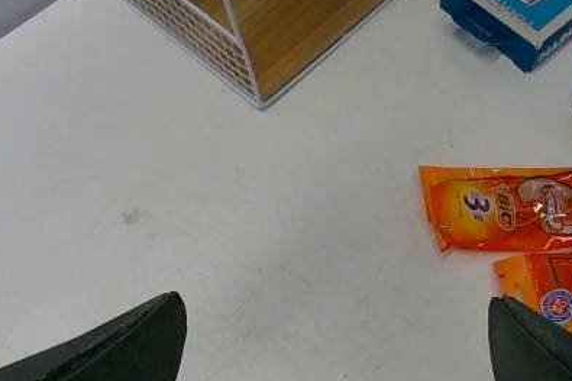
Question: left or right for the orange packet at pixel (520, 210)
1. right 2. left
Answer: 1.

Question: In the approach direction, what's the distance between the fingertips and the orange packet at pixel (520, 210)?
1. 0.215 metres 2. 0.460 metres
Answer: 1.

